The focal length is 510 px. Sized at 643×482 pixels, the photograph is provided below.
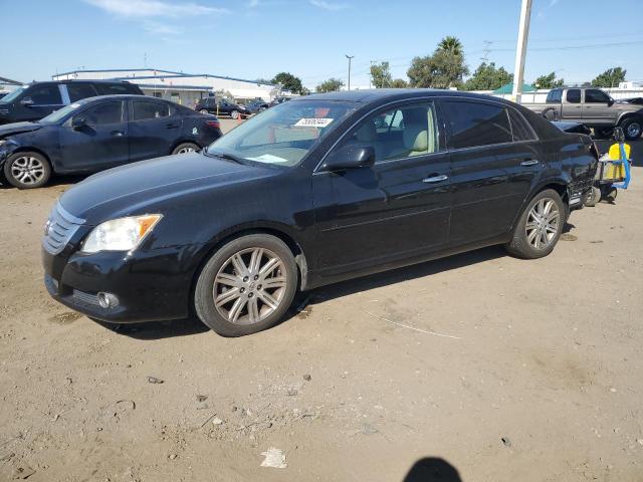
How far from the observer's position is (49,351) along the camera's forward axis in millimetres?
3367

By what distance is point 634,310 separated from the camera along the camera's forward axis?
4133mm

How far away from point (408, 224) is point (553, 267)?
1.93 meters

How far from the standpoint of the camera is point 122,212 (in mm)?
3219

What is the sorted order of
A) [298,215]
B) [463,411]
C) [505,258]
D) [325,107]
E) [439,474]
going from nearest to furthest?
[439,474]
[463,411]
[298,215]
[325,107]
[505,258]

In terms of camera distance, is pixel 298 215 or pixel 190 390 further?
pixel 298 215

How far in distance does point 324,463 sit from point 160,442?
32.6 inches

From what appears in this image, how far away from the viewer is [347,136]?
151 inches

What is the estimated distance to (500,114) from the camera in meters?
4.80

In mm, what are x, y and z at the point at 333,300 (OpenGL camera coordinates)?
(95, -494, -4215)

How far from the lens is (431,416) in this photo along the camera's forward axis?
2.78 metres

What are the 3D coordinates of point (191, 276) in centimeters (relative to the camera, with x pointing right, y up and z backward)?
(-84, -23, -329)

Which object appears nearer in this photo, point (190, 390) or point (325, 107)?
point (190, 390)

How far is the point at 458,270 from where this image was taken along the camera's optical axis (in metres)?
4.96

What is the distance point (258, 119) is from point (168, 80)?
76.6 meters

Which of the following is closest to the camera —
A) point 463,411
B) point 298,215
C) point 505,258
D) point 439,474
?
point 439,474

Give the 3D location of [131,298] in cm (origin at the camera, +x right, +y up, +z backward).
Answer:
(-119, -36, -318)

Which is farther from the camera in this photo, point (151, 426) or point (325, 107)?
point (325, 107)

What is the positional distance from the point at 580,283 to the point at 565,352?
1.47m

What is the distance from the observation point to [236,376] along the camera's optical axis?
123 inches

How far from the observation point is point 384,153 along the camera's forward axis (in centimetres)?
402

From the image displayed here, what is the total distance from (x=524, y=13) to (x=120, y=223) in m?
25.8

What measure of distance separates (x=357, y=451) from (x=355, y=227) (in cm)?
173
